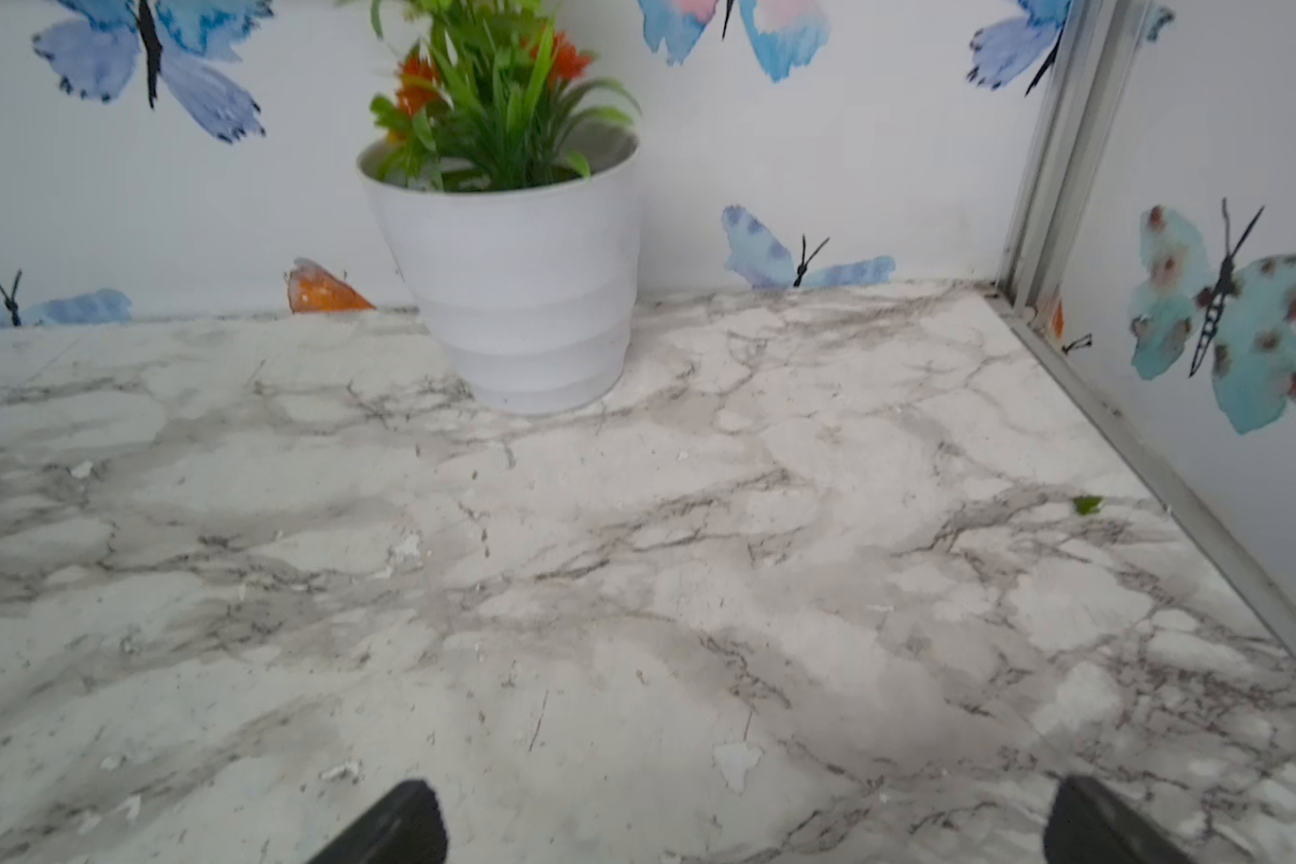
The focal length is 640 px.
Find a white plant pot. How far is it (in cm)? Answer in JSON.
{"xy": [522, 288], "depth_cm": 28.3}
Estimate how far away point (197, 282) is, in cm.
43.8
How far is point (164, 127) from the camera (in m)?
0.387
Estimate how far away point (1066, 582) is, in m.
0.268
